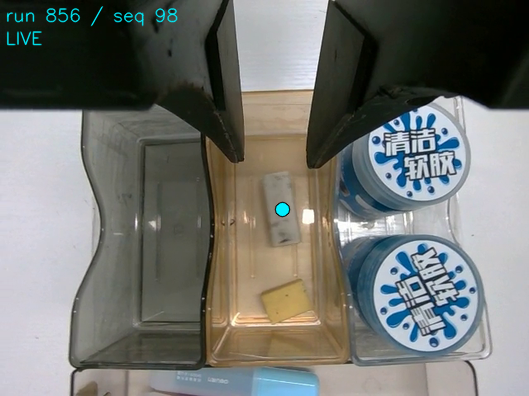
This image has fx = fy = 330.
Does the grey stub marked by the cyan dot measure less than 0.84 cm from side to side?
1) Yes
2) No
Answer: 2
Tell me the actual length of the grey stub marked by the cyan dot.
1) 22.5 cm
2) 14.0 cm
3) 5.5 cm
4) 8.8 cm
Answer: 3
